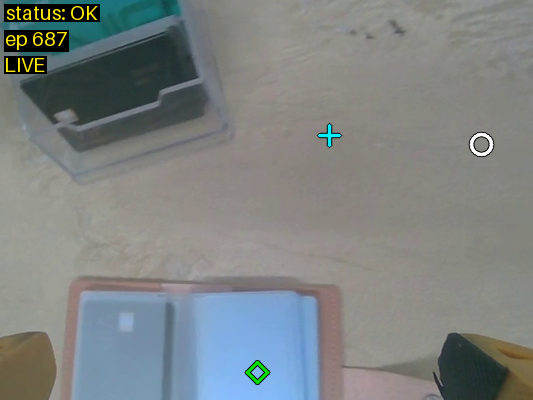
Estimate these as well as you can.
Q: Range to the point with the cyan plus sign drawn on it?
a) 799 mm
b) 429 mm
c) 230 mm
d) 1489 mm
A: c
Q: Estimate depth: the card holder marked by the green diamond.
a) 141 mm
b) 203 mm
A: b
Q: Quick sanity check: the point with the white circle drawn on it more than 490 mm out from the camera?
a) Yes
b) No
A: b
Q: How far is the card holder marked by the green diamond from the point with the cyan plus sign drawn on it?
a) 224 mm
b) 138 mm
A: b
